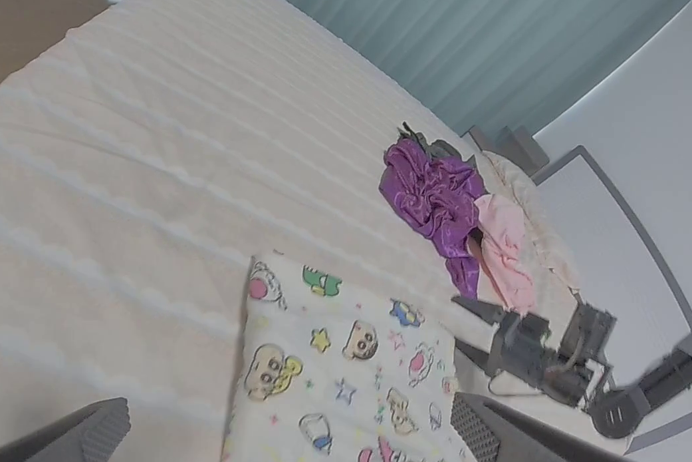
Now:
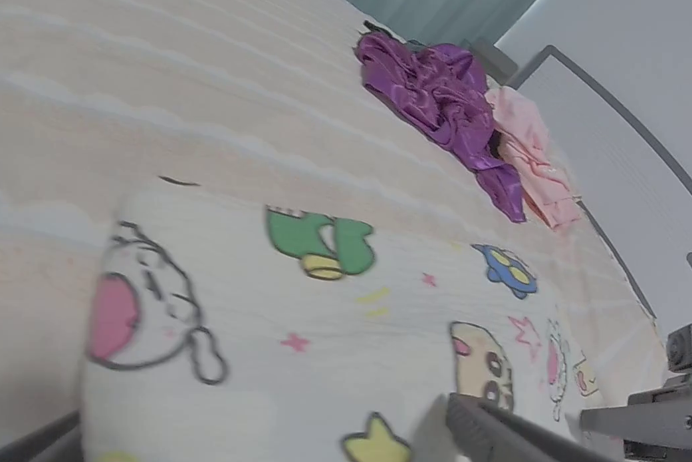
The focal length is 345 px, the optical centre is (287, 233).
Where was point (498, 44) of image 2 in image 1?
[536, 137]
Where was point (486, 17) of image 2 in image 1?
[529, 110]
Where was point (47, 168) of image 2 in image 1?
[228, 235]
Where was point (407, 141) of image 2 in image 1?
[394, 233]
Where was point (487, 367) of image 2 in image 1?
[365, 336]
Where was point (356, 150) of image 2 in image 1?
[355, 238]
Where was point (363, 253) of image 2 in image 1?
[333, 289]
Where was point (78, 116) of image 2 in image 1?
[236, 212]
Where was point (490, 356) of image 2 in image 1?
[369, 334]
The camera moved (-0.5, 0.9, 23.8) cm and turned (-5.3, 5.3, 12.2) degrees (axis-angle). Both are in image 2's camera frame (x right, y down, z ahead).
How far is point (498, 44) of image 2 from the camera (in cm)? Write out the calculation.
In image 1: (536, 137)
Lens distortion: too large to triangulate
Estimated depth ≈ 164.3 cm
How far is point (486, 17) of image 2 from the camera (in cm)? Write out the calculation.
In image 1: (529, 110)
Lens distortion: too large to triangulate
Estimated depth ≈ 153.2 cm
